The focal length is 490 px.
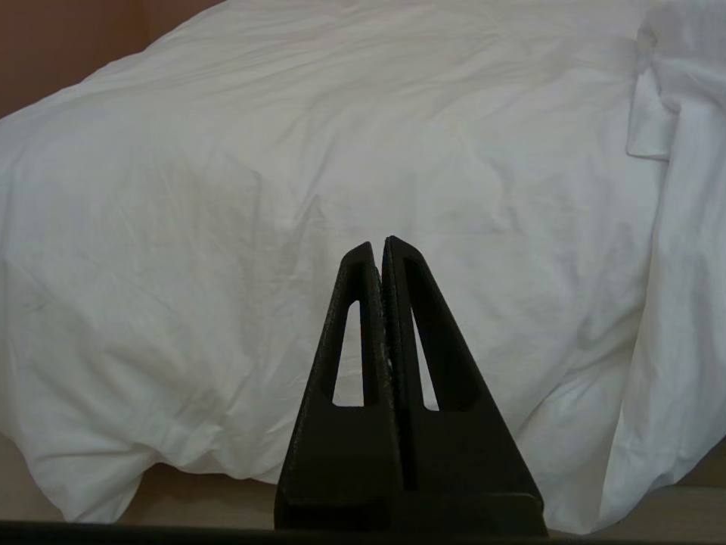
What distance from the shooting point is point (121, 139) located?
0.513m

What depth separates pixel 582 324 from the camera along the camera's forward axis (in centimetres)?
46.5

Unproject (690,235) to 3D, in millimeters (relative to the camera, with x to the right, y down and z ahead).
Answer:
(288, -32, 444)

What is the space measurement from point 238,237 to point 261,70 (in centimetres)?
30.8

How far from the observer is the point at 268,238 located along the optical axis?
0.473m

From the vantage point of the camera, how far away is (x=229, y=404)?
1.631ft

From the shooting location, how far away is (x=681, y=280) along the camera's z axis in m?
0.437

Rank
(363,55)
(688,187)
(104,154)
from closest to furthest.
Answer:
(688,187) → (104,154) → (363,55)

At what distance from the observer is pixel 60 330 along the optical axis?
489 millimetres

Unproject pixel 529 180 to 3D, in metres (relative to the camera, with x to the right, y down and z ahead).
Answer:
(0.161, -0.089, 0.483)

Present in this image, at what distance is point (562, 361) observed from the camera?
46.7 cm

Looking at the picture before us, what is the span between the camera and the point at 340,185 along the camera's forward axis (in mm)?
476

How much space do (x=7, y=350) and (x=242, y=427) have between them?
0.892 feet

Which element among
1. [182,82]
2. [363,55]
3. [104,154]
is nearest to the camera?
[104,154]

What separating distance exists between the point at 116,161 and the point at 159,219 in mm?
85

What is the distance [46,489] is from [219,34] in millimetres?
759

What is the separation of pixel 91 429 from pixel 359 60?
0.592 m

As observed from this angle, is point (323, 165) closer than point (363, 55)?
Yes

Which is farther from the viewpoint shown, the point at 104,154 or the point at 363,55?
the point at 363,55

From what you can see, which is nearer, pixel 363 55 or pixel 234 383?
pixel 234 383

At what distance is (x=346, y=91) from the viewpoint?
593 millimetres

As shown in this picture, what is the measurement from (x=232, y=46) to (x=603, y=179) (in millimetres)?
594

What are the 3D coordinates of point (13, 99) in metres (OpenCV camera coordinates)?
(-1.168, -0.578, 1.563)
